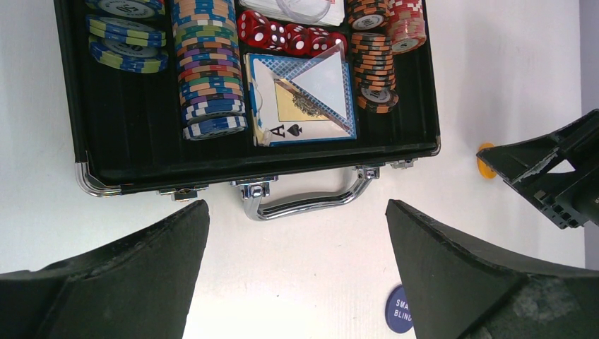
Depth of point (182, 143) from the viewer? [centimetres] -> 19.3 cm
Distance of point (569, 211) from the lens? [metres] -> 0.310 m
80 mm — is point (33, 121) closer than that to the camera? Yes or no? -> no
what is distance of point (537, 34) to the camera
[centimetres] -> 50.7 cm
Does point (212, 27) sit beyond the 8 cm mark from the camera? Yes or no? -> yes
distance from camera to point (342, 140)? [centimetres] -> 24.7 cm
